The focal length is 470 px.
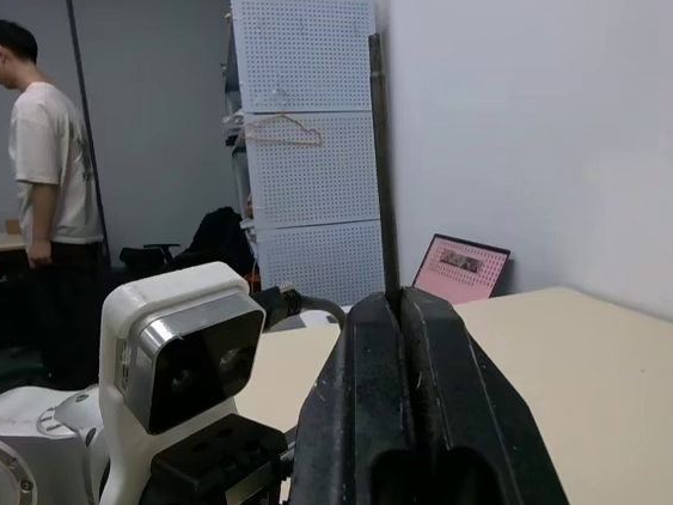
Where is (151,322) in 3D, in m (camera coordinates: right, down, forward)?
(-0.056, 0.021, 0.143)

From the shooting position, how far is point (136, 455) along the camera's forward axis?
0.537ft

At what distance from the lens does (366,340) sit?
0.074 metres

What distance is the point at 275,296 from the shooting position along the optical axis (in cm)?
19.4

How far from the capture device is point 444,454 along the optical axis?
0.058 metres

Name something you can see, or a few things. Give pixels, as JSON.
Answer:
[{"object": "person", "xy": [48, 181]}]

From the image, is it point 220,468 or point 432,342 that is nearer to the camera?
point 432,342

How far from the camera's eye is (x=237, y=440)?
6.77 inches

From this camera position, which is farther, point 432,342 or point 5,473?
point 5,473

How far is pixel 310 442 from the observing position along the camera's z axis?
0.198ft

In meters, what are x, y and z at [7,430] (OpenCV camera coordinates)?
(-0.151, 0.082, 0.217)

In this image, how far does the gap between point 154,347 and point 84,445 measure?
10.2 centimetres

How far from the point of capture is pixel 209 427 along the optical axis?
180mm

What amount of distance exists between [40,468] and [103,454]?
48 mm

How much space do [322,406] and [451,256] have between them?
1.142 m

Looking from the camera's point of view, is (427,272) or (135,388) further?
(427,272)

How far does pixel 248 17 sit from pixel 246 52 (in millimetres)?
93

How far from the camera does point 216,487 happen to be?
150mm
